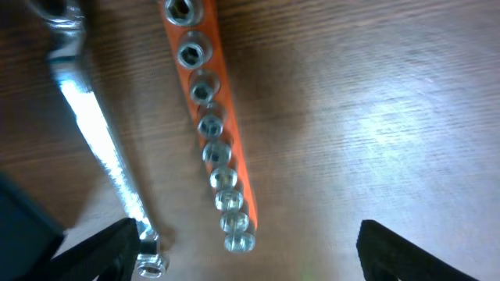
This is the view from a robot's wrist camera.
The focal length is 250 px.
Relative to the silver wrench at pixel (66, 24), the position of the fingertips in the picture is lower.
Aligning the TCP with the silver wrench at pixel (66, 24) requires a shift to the left.
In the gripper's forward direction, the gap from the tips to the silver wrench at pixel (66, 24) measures 21 mm.
